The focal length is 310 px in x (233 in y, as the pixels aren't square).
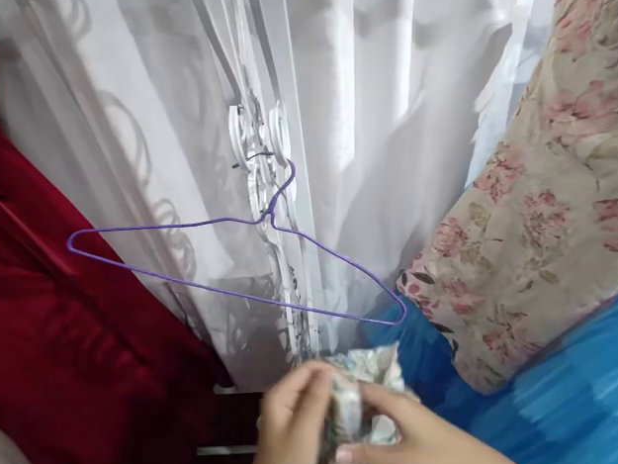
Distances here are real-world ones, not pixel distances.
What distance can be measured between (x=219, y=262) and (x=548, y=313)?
672 millimetres

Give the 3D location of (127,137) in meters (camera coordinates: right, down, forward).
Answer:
(-0.306, -0.210, 0.501)

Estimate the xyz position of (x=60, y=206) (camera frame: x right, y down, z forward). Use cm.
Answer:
(-43.2, -6.1, 54.8)

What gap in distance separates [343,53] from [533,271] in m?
0.519

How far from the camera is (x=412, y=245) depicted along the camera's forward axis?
0.790 m

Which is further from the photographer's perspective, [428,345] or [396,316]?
[396,316]

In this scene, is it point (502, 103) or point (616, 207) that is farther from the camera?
point (502, 103)

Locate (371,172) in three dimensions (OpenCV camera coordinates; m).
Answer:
(0.129, -0.163, 0.621)

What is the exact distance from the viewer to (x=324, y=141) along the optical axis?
526 millimetres

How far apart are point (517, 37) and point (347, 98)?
311mm

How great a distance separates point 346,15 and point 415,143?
317 mm

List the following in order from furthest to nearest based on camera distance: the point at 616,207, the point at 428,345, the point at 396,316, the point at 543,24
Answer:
the point at 396,316, the point at 428,345, the point at 543,24, the point at 616,207

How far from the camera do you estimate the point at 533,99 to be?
0.425 m

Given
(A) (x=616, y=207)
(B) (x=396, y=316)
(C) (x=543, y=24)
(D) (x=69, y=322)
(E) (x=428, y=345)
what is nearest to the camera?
(A) (x=616, y=207)

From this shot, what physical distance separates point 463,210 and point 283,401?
50.1 cm

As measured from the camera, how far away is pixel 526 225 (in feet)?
1.585

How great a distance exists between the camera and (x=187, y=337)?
3.270 ft

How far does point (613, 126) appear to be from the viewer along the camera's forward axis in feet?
1.082

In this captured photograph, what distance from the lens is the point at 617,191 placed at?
32.5cm

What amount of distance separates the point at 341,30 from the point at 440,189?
446mm

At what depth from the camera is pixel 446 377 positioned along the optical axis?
2.393 feet

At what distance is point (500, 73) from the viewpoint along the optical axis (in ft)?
1.568

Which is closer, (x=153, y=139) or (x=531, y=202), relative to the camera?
(x=531, y=202)
